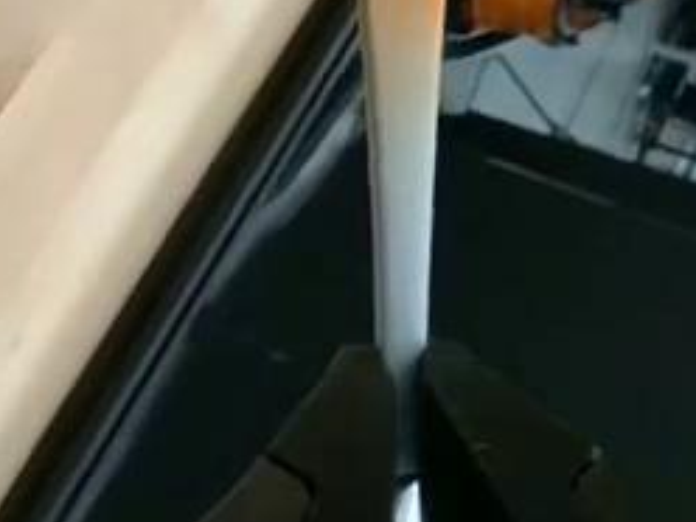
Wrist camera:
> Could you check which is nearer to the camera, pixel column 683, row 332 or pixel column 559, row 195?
Pixel column 683, row 332.
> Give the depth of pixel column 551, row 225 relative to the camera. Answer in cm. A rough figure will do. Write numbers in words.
Two hundred forty-nine centimetres.
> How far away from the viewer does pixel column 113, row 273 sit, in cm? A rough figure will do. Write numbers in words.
Thirty-four centimetres.
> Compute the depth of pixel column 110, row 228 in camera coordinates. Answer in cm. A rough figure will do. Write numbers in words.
Thirty-three centimetres.
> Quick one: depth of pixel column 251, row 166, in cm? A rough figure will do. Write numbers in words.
Thirty-seven centimetres.
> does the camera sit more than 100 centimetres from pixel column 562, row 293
Yes.
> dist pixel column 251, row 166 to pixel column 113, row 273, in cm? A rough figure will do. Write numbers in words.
Seven centimetres.
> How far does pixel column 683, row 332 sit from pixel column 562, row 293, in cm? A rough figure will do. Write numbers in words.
Thirty centimetres.
